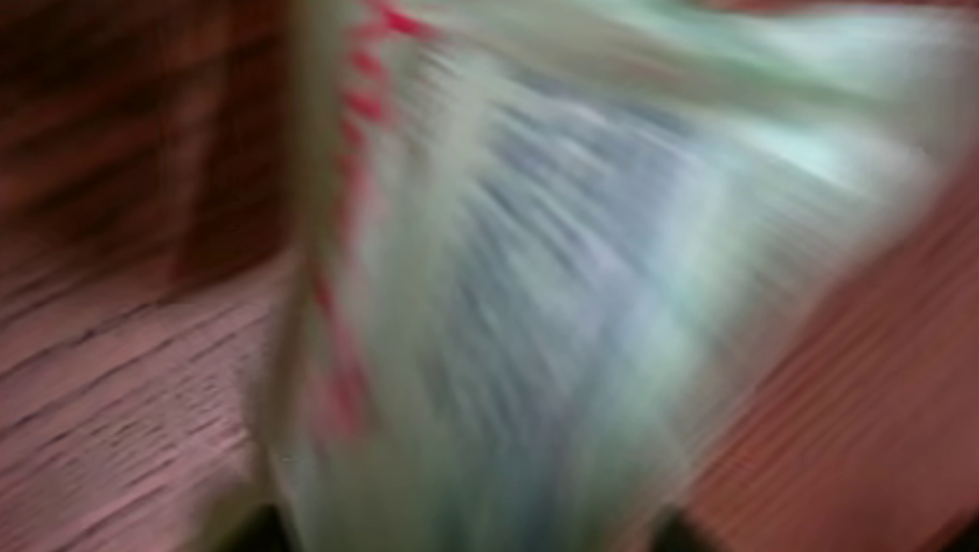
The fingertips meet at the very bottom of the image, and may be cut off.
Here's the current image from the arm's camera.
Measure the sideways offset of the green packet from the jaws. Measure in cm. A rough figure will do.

Right by 3 cm

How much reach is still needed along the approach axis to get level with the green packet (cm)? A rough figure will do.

About 9 cm

